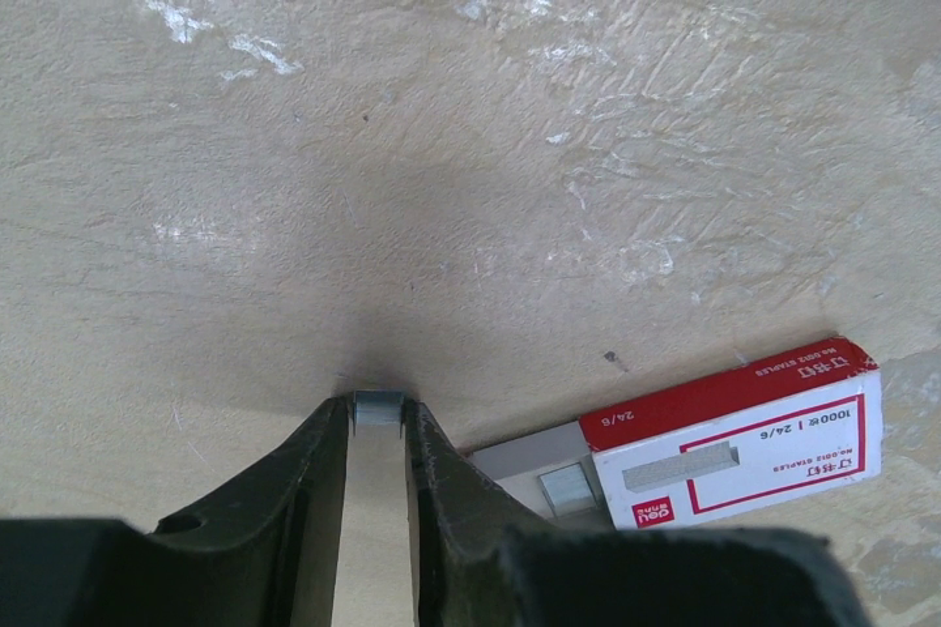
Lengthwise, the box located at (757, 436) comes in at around 67 mm.
